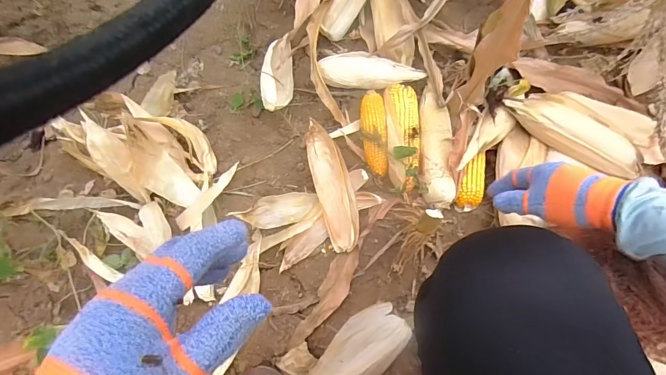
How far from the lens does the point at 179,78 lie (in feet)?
2.565

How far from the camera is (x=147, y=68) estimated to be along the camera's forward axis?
786 mm

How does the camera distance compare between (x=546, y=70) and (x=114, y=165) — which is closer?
(x=114, y=165)

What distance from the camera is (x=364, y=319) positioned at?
64.6 cm

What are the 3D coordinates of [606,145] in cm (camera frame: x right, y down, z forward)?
(44.2, -6.8, 62.0)

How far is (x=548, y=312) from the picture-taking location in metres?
0.305

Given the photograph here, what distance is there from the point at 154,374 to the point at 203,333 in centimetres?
2.6

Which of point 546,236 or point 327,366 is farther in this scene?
point 327,366

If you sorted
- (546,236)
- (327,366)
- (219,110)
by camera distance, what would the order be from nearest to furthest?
(546,236)
(327,366)
(219,110)

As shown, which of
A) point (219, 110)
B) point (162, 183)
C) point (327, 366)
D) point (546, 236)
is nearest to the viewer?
point (546, 236)

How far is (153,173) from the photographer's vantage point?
0.657m

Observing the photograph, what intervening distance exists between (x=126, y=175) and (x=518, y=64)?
0.724m

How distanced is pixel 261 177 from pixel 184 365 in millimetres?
559

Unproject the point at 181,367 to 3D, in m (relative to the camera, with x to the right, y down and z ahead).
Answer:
(-0.071, 0.084, 0.179)

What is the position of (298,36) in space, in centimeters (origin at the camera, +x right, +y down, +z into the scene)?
(-7.1, -30.8, 78.4)

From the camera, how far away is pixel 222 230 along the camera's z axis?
22.3 centimetres

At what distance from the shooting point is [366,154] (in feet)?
2.330

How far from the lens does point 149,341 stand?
17.4cm

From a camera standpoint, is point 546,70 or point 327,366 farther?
point 546,70

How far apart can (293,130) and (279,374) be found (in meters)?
0.429

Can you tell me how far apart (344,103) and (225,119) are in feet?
0.775

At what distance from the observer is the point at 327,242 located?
0.675 metres

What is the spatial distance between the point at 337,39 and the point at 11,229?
69.8cm
